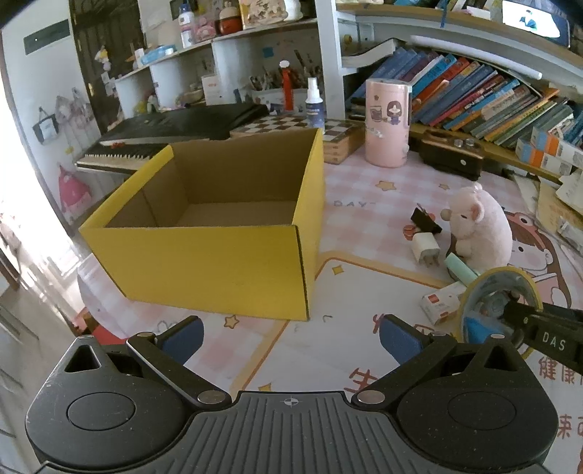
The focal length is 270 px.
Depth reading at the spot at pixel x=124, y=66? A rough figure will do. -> 1182 mm
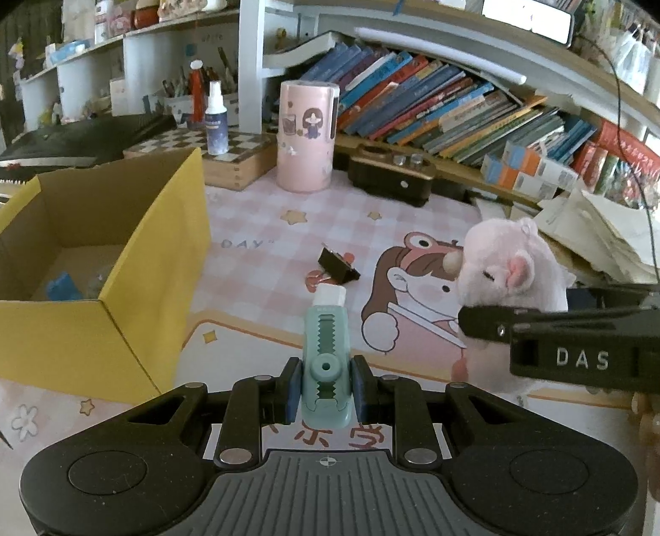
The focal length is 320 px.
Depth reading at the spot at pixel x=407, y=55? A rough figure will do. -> 459 mm
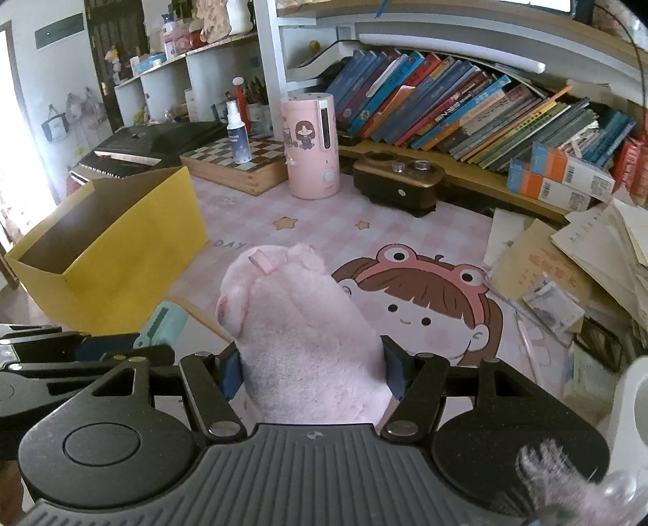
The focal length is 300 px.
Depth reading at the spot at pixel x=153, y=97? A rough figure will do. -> 960 mm
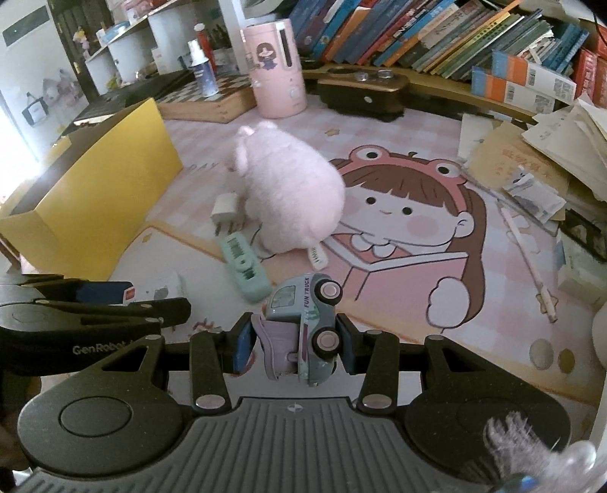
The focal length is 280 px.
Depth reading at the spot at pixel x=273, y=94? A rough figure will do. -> 391 mm
